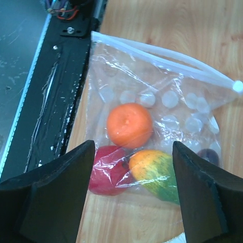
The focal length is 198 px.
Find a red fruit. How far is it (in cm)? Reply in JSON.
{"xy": [107, 169], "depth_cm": 28.7}
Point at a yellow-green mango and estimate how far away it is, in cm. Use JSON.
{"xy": [155, 174], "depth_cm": 27.9}
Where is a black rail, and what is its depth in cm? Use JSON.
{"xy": [57, 101], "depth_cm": 40.9}
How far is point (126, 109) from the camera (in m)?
0.317
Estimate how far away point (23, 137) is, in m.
0.404
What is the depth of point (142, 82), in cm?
37.7
